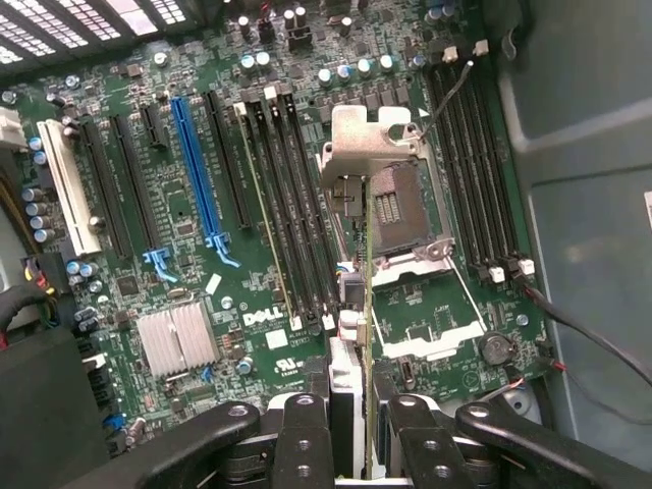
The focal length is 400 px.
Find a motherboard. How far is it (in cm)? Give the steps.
Pixel: (211, 257)
Edge pixels: (62, 256), (513, 167)
Apparent size = sqrt((513 - 62)^2 + (256 - 167)^2) = 460 px
Real size ≈ 30.8 cm
Distance from the camera = focal length * real size / apparent size = 400 * 30.8 / 460 = 26.8 cm
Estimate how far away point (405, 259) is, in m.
0.267
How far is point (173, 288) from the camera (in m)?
0.269
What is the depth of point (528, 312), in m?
0.280
